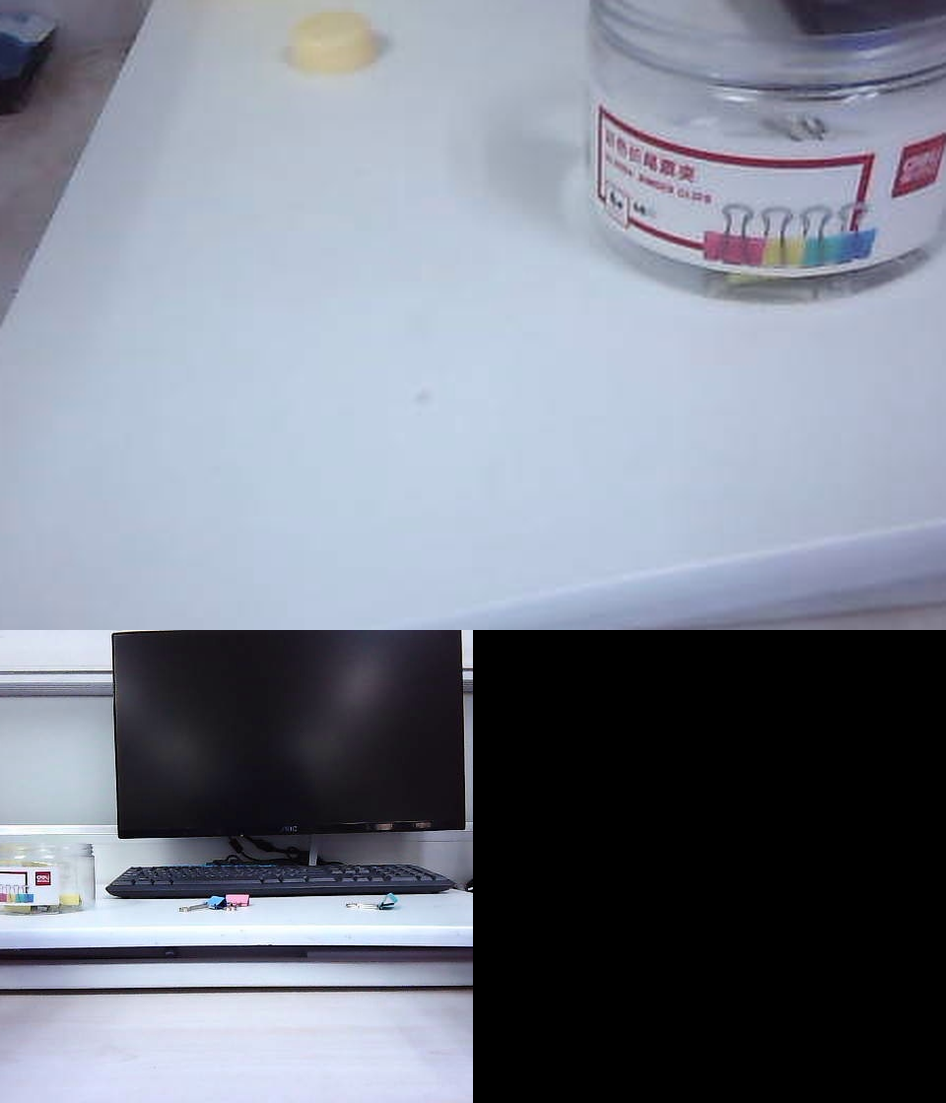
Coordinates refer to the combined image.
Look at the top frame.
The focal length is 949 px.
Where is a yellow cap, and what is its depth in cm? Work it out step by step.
Position in the image: (332, 40)
Edge pixels: (288, 43), (383, 43)
Span in the image = 383 - 288 = 95 px
Physical span ≈ 3.8 cm
Depth = focal length · physical span / span in the image = 949 · 3.8 / 95 = 38.0 cm
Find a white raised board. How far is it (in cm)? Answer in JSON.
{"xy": [380, 425], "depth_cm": 22.8}
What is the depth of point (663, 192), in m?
0.238
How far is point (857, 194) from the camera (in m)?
0.222
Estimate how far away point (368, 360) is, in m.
0.246
